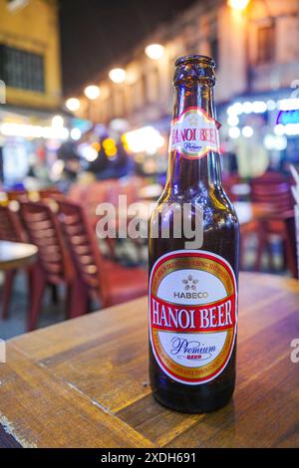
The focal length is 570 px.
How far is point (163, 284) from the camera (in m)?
0.357
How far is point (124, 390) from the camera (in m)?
0.379
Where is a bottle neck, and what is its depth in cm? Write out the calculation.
Pixel: (192, 167)
Endpoints: (191, 197), (195, 83)
Size in pixels = √((195 - 191)² + (197 - 83)²) = 114 px
Actual size ≈ 7.7 cm
Distance = focal length · actual size / size in pixels = 570 · 7.7 / 114 = 38.5 cm
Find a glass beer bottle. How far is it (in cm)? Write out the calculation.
Pixel: (199, 267)
Endpoints: (193, 55), (193, 410)
Size in pixels = 410 - 55 = 355 px
Actual size ≈ 22.4 cm
Distance = focal length · actual size / size in pixels = 570 · 22.4 / 355 = 36.0 cm
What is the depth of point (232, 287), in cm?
35.9
